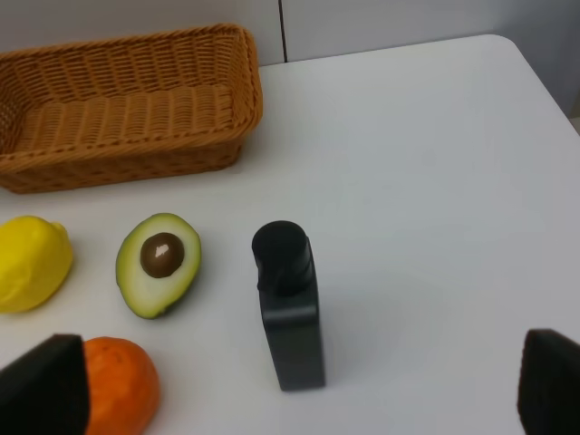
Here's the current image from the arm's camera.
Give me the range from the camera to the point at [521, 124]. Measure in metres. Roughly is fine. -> 0.56 m
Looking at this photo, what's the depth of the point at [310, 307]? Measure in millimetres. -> 315 mm
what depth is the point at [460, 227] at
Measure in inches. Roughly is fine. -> 19 in
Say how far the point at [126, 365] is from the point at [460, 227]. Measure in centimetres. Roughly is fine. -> 30 cm
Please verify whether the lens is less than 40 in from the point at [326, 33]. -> yes
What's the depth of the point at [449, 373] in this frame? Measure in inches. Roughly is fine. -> 15 in
